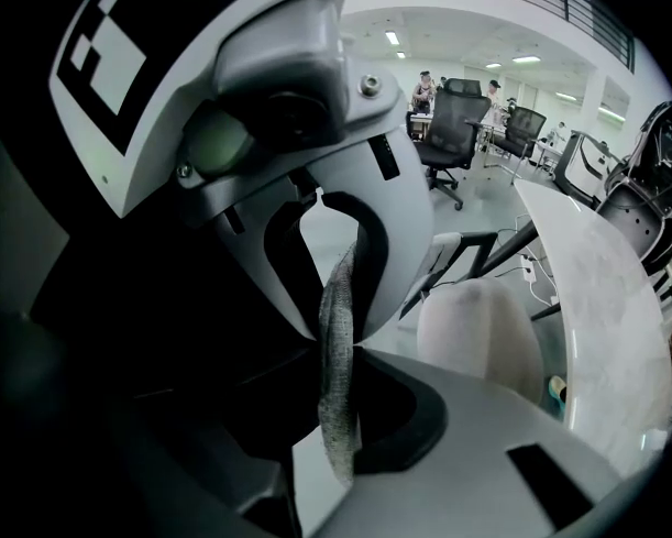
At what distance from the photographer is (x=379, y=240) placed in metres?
0.080

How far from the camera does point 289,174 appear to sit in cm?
6.6

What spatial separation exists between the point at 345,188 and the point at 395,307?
0.073 m

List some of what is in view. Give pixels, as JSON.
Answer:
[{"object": "tabletop", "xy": [605, 297]}]

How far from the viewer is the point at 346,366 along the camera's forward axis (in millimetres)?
77

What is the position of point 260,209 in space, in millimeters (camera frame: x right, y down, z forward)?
(-37, -29, 74)

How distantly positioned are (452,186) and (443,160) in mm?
555

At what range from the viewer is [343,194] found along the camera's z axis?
6.8cm

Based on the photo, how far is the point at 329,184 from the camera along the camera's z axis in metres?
0.066

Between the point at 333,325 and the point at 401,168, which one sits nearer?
the point at 401,168

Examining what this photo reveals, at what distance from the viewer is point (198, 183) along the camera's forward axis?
0.061 meters

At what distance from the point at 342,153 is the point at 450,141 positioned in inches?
68.74

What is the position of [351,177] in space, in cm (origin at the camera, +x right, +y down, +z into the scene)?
(0.6, -3.8, 6.4)

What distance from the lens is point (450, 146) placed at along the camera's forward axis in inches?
41.86

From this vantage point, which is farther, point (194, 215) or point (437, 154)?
point (437, 154)

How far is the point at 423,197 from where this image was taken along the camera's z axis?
6.6 cm

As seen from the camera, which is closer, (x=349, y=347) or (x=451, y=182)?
(x=349, y=347)
